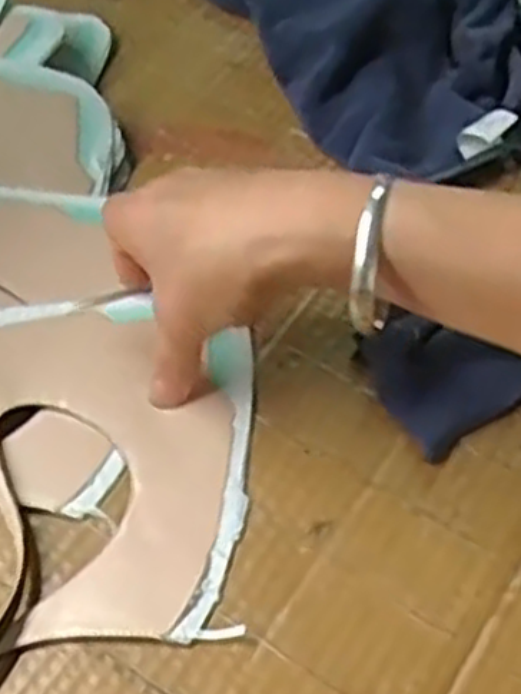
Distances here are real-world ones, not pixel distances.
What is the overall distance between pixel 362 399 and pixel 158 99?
0.234 meters

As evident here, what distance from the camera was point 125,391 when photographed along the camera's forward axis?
452mm

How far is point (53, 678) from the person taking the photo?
375 mm

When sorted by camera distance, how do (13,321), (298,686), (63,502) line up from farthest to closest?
(13,321)
(63,502)
(298,686)

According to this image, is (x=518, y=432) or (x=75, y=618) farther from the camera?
(x=518, y=432)

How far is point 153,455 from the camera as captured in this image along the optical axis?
43.1 cm

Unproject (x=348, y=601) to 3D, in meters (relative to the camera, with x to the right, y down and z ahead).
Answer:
(0.035, 0.100, 0.389)

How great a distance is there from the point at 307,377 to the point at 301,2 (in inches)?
9.31

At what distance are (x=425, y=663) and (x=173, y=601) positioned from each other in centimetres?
10.0

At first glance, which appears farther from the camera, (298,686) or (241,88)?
(241,88)

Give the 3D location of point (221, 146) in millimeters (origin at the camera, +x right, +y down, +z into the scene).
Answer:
(-22, -110, 563)

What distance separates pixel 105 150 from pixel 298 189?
0.664 feet

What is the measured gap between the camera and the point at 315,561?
0.402 metres

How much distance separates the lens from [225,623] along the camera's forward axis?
386 millimetres

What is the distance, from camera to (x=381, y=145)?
0.514m

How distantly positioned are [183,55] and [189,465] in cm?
29.1

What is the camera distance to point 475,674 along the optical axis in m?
0.370

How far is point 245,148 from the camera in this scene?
1.852ft

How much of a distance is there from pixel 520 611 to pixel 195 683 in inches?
5.07

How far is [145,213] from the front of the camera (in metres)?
0.399

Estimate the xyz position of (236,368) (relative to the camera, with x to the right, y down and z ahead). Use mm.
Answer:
(-11, 10, 459)

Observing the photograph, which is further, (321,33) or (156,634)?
(321,33)

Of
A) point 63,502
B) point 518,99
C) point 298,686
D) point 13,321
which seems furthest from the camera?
point 518,99
